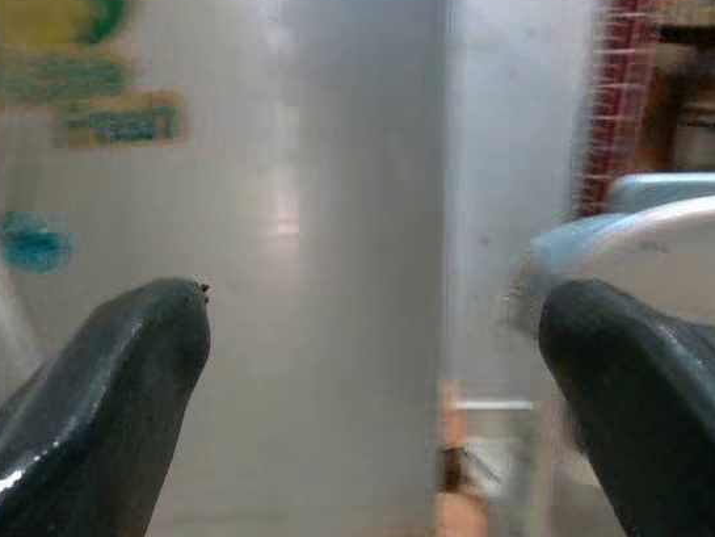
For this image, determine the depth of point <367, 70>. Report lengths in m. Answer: 0.462
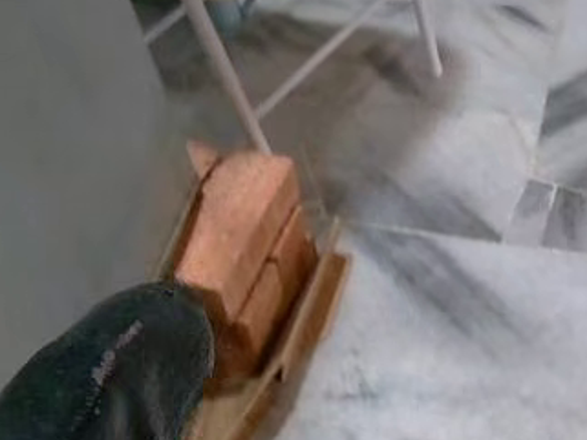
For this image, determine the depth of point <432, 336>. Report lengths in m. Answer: 0.933
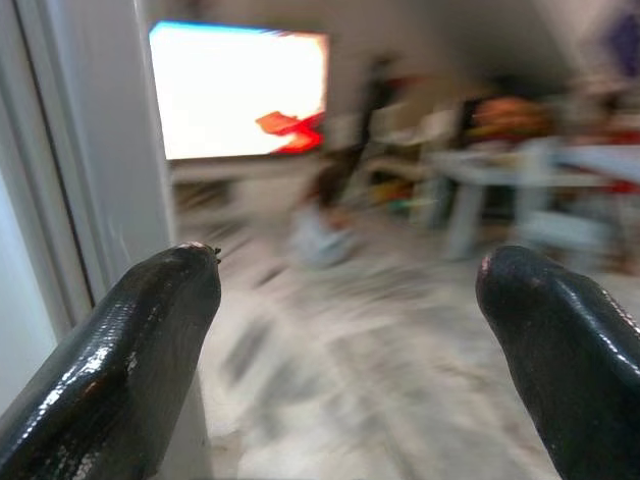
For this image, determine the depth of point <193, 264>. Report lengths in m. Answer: 0.082
